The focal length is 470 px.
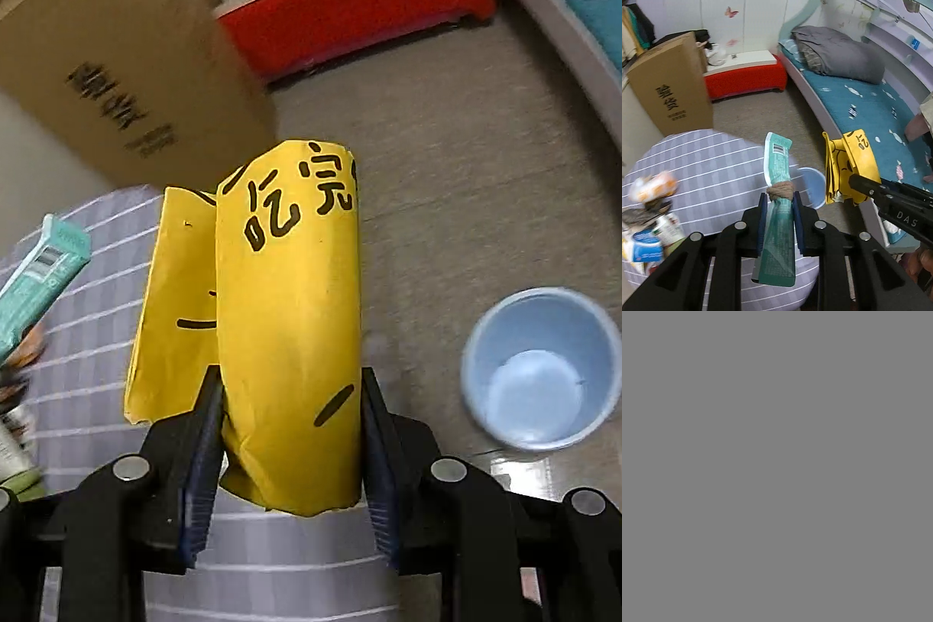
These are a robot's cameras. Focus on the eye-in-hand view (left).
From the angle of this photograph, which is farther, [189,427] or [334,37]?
[334,37]

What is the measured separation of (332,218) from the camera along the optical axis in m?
0.11

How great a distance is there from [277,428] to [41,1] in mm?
997

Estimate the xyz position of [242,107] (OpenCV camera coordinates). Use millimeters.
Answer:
(-177, -528, 1137)

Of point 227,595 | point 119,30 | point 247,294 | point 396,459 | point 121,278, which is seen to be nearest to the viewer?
point 396,459

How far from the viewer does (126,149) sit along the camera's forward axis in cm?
112.0

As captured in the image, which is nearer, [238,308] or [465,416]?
[238,308]

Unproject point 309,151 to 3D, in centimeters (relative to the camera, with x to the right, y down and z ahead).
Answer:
(0.0, -3.9, 11.1)

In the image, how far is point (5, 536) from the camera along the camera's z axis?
0.06m

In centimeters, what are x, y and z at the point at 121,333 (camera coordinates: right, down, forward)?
(-15.1, 2.1, 35.6)

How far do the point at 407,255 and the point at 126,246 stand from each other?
2.567 ft

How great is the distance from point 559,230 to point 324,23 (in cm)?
86.0

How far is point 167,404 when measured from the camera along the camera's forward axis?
13.3cm

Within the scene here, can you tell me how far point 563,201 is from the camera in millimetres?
953

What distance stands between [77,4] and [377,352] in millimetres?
881

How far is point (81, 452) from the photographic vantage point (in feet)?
1.08

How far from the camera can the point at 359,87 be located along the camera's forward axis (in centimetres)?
131.1

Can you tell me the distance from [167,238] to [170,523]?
0.304ft

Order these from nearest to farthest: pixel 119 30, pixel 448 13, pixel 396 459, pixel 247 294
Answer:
1. pixel 396 459
2. pixel 247 294
3. pixel 119 30
4. pixel 448 13

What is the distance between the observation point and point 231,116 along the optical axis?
1082mm

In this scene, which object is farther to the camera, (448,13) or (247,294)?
(448,13)

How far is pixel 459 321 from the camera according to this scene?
0.96 m

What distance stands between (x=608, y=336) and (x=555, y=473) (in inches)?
12.75
